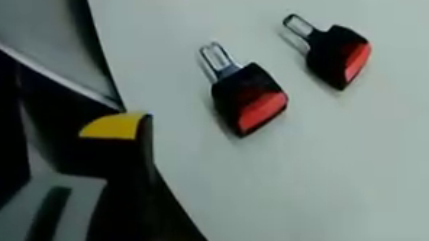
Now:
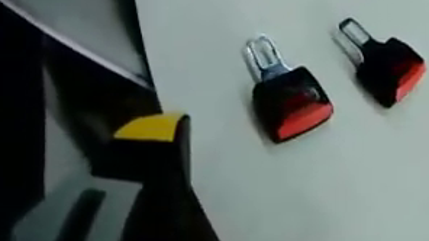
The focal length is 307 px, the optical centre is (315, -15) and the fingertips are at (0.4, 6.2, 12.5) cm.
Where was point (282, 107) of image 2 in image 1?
[239, 102]
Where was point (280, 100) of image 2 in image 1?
[237, 96]
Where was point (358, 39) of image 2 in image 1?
[303, 32]
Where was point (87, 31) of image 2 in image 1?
[56, 57]
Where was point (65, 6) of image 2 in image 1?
[34, 36]
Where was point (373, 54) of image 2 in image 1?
[318, 43]
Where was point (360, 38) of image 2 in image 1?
[304, 30]
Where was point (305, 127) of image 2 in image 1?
[264, 118]
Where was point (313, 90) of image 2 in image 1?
[266, 82]
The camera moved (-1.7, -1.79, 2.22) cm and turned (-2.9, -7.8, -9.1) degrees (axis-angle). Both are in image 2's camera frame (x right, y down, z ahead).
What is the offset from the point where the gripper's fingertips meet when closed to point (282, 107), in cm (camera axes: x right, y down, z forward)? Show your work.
Match in image 1: (239, 102)
Lens distortion: large, but it mostly cancels out here
Corrected for the turn = (239, 102) rotated by (2.9, 7.8, 9.1) degrees = (267, 72)
Parallax in y = 72 − 107 = -35 px
Pixels from centre = 72 − (-15) = 87 px
Depth = (focal length × move down − pixels from centre × move ahead) ÷ parallax = (307 × (-1.79) − 87 × 2.22) ÷ (-35) = (-549.53 − 193.14) ÷ (-35) = -742.67 ÷ (-35) = 21.2 cm
Right of the camera ≈ -2.4 cm
Down from the camera ≈ 8.9 cm
Offset = (right, down, depth) − fingertips = (-2.4, 8.9, 21.2) − (0.4, 6.2, 12.5) = (-2.8, 2.7, 8.7) cm
Between the fingers? no
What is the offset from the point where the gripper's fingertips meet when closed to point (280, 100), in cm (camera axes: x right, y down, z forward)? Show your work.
Match in image 1: (237, 96)
Lens distortion: large, but it mostly cancels out here
Corrected for the turn = (237, 96) rotated by (2.9, 7.8, 9.1) degrees = (266, 66)
Parallax in y = 66 − 100 = -34 px
Pixels from centre = 66 − (-15) = 81 px
Depth = (focal length × move down − pixels from centre × move ahead) ÷ parallax = (307 × (-1.79) − 81 × 2.22) ÷ (-34) = (-549.53 − 179.82) ÷ (-34) = -729.35 ÷ (-34) = 21.5 cm
Right of the camera ≈ -2.6 cm
Down from the camera ≈ 8.5 cm
Offset = (right, down, depth) − fingertips = (-2.6, 8.5, 21.5) − (0.4, 6.2, 12.5) = (-3.0, 2.3, 9.0) cm
Between the fingers? no
